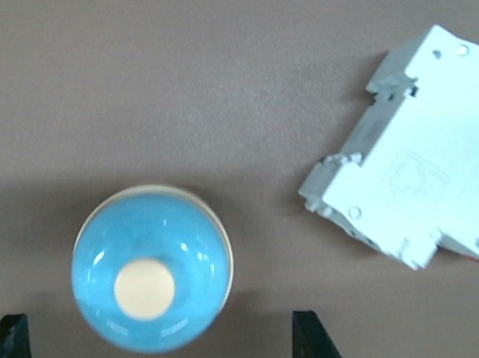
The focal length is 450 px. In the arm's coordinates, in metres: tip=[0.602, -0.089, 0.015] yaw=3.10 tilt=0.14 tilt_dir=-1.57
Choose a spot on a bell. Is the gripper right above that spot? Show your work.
Bell: pixel (152, 270)
Where the gripper would land: (160, 321)
Gap right in the image: about -0.001 m
Gap up in the image: about 0.023 m
Image right, in the arm's axes = (cos(yaw), sin(yaw)) = (cos(3.10), sin(3.10)) = (-0.999, 0.042)
Image up, in the arm's axes = (-sin(yaw), cos(yaw)) = (-0.042, -0.999)
Move = gap right * image right + gap up * image up = -0.001 * (-0.999, 0.042) + 0.023 * (-0.042, -0.999) = (0.000, -0.023) m
New position = tip + move = (0.602, -0.089) + (0.000, -0.023) = (0.602, -0.112) m
Length of the move = sqrt(0.000^2 + (-0.023)^2) = 0.023 m
Lined up (within 0.02 m)? 0.023 >= 0.02, so no
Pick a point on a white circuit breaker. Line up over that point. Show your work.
White circuit breaker: pixel (429, 163)
Where the gripper would land: (160, 321)
Gap right in the image: about 0.094 m
Gap up in the image: about 0.057 m
Image right, in the arm's axes = (cos(yaw), sin(yaw)) = (cos(3.10), sin(3.10)) = (-0.999, 0.042)
Image up, in the arm's axes = (-sin(yaw), cos(yaw)) = (-0.042, -0.999)
Move = gap right * image right + gap up * image up = 0.094 * (-0.999, 0.042) + 0.057 * (-0.042, -0.999) = (-0.096, -0.053) m
New position = tip + move = (0.602, -0.089) + (-0.096, -0.053) = (0.506, -0.142) m
Length of the move = sqrt((-0.096)^2 + (-0.053)^2) = 0.110 m
Already lined up (within 0.02 m)? 0.110 >= 0.02, so no
